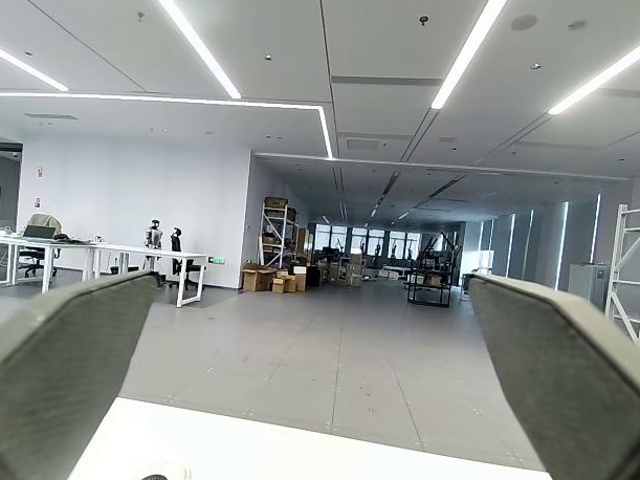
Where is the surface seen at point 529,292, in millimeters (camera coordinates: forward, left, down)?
(63, -42, 11)

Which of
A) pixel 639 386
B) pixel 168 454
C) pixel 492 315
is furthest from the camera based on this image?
pixel 168 454

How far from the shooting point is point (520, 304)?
0.066 m

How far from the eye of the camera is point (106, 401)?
0.066 metres

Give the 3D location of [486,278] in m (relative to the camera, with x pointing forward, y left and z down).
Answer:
(0.080, -0.042, 0.010)

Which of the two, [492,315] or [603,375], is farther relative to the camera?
[492,315]

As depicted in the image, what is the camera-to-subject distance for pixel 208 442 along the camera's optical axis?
39.1 centimetres

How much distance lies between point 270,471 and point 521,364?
0.386 metres

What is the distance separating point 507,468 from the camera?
1.288 ft

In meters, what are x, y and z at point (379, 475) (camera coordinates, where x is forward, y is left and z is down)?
(0.363, -0.071, 0.279)

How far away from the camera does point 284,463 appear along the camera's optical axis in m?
0.365

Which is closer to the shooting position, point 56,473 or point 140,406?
point 56,473

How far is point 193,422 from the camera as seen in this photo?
0.430m

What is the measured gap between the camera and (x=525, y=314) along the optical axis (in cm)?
6.5

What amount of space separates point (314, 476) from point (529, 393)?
0.378 meters

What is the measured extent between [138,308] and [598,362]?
9.5 centimetres

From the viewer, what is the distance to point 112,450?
14.15 inches

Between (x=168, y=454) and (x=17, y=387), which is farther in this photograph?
(x=168, y=454)

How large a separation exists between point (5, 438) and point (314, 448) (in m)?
0.434

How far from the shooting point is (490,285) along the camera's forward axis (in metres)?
0.078

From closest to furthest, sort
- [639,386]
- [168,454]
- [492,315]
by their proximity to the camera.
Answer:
[639,386] < [492,315] < [168,454]
